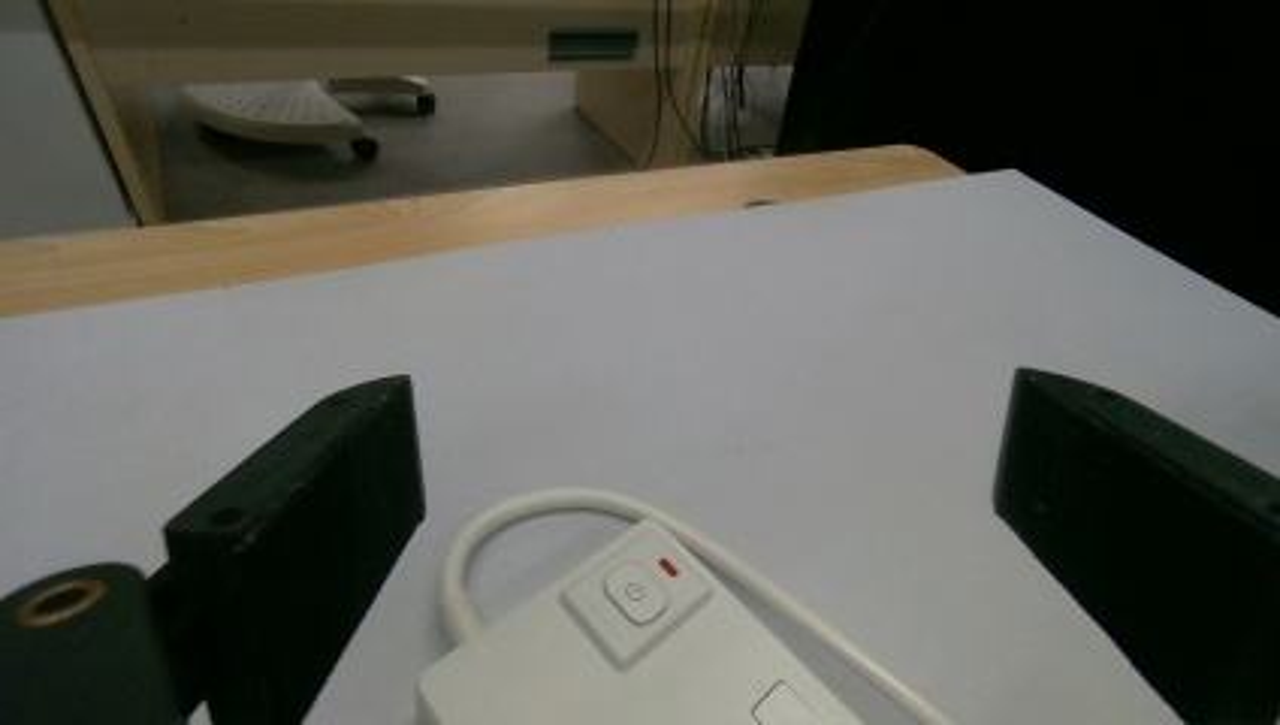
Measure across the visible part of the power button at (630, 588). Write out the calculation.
Real span ≈ 1.8 cm
Opposite edges: (612, 570), (657, 615)
Span in pixels = √((657 - 612)² + (615 - 570)²) = 64 px
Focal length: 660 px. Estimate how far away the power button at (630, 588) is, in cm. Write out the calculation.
Depth = focal length × real span / span in pixels = 660 × 1.8 / 64 = 18.6 cm
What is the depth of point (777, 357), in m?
0.32
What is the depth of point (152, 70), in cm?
107.3
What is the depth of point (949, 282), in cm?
40.4
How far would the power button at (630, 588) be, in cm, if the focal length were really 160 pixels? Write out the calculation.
Depth = focal length × real span / span in pixels = 160 × 1.8 / 64 = 4.5 cm
